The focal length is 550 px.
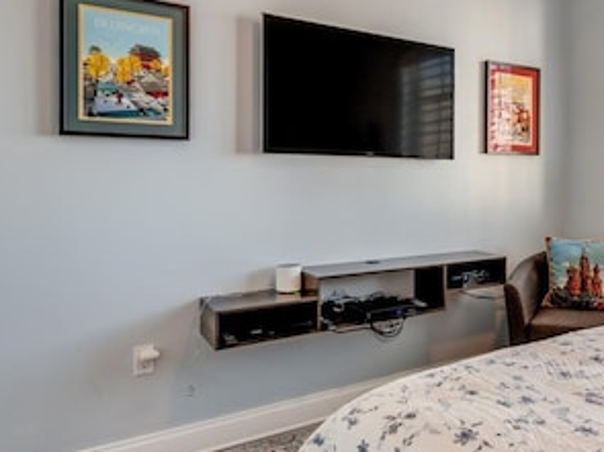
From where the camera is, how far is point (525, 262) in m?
2.96

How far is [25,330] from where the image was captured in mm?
2335

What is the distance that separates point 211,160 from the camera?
253cm

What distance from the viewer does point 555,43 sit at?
3.25 metres

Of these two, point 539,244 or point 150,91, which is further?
point 539,244

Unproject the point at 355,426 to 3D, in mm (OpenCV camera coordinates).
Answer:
(111, 373, 1060)

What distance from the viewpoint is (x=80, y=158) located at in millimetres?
2353

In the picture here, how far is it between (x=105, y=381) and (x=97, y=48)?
1298 mm

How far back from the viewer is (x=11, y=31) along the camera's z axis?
2.24 metres

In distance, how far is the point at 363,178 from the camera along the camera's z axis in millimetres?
2806

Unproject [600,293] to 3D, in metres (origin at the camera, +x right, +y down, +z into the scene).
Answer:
(1.61, 0.38, 2.69)

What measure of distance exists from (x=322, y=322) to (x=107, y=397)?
0.86 meters

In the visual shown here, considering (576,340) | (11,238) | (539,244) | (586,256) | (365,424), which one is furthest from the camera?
(539,244)

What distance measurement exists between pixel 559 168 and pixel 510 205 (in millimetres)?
504

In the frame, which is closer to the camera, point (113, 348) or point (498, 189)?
point (113, 348)

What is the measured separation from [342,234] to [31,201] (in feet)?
4.16

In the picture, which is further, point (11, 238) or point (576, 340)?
point (11, 238)

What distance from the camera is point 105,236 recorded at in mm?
2404

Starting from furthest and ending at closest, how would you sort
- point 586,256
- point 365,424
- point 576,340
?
1. point 586,256
2. point 576,340
3. point 365,424

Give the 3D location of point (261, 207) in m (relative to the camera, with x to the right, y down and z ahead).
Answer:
(-0.16, -0.09, 2.63)

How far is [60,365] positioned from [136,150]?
2.80 ft

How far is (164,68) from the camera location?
240cm

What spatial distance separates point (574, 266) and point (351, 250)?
48.8 inches
